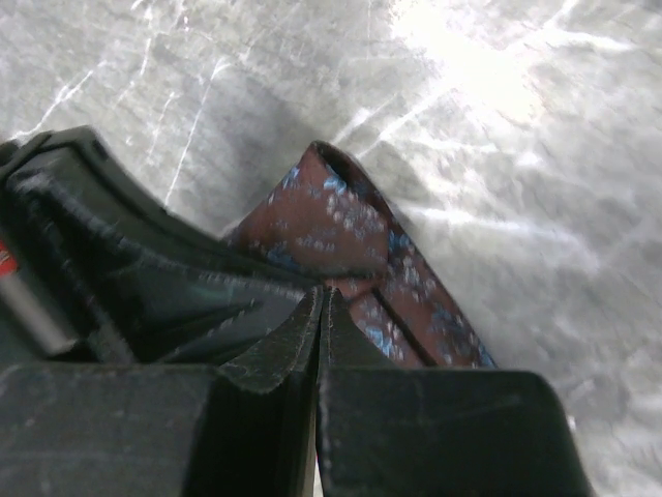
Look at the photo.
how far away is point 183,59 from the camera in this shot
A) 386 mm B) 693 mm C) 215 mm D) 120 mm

C

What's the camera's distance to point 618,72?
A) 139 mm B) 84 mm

A

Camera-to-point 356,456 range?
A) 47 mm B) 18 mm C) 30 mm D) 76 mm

C

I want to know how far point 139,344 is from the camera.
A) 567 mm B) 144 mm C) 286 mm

B

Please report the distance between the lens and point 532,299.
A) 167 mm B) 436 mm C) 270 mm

A

